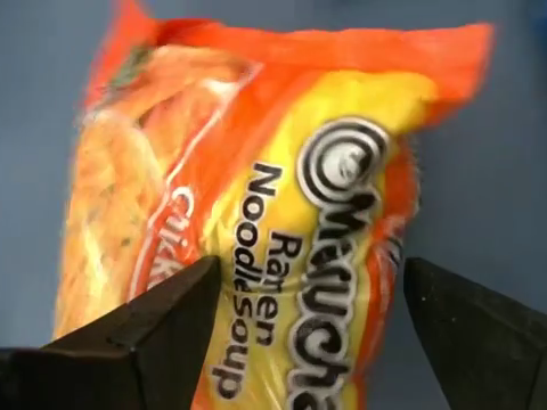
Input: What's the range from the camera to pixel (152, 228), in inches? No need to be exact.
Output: 4 inches
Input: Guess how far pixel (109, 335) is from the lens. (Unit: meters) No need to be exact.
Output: 0.06 meters
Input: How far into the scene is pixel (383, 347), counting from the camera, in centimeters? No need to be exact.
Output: 12 centimeters
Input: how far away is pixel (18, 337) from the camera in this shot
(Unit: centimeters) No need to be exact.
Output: 16 centimeters
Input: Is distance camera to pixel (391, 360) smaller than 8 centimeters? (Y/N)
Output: N
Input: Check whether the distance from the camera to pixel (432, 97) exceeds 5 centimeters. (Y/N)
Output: Y
